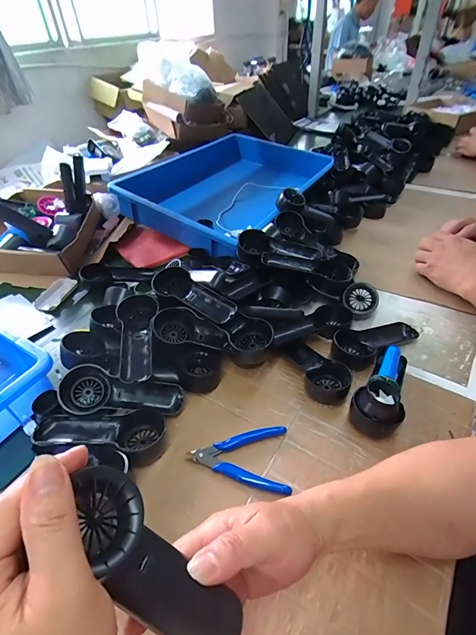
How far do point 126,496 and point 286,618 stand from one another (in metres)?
0.21

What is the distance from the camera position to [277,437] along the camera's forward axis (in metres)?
0.42

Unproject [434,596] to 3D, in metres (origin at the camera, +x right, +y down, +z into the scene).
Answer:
(0.180, 0.255, 0.305)

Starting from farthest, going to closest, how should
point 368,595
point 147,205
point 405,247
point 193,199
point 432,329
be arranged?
point 193,199, point 405,247, point 147,205, point 432,329, point 368,595

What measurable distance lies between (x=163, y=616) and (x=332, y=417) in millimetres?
300

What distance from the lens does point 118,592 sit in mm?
192

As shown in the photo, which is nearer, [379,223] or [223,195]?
[379,223]

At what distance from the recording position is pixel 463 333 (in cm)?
54.8

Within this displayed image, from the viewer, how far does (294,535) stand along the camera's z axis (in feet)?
0.80

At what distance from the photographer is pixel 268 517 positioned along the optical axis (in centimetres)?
24.4

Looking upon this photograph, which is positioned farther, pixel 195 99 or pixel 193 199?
pixel 193 199

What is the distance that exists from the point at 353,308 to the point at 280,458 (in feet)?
0.92

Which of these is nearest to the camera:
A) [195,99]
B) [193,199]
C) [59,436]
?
[59,436]

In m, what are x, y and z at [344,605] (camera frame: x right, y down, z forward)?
(0.096, 0.260, 0.301)

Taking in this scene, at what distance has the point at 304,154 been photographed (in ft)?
3.35

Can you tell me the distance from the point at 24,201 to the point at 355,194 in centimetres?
80.3

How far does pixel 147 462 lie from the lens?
1.315 ft

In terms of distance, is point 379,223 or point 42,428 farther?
point 379,223

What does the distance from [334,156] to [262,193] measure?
241 millimetres

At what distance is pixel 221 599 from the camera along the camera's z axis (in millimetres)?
216

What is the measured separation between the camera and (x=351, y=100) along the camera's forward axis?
178.3cm

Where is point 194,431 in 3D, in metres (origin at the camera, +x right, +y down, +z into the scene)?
(-0.056, 0.146, 0.428)

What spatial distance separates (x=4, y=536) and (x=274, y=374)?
14.59 inches
